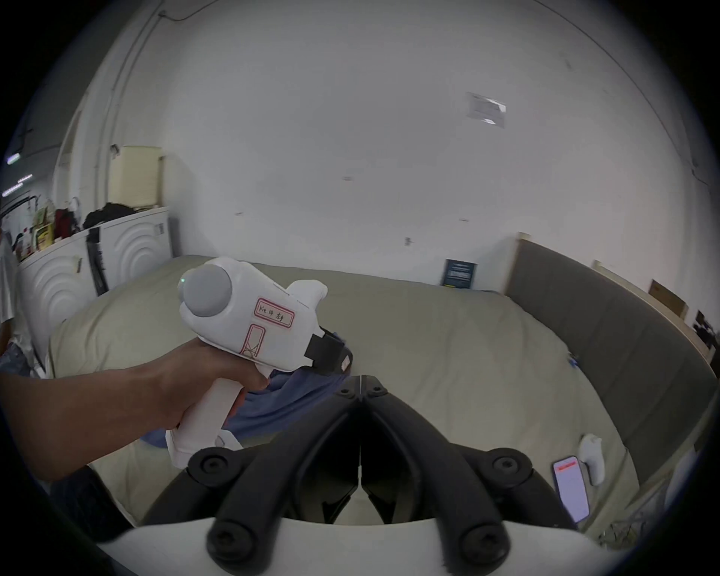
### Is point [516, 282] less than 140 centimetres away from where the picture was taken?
Yep

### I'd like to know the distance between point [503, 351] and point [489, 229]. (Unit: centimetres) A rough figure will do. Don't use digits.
Seventy-one centimetres

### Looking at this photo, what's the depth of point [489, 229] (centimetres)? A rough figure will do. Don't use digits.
Ninety-six centimetres

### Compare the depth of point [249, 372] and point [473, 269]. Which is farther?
Point [473, 269]

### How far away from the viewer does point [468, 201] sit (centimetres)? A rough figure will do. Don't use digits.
Ninety-two centimetres

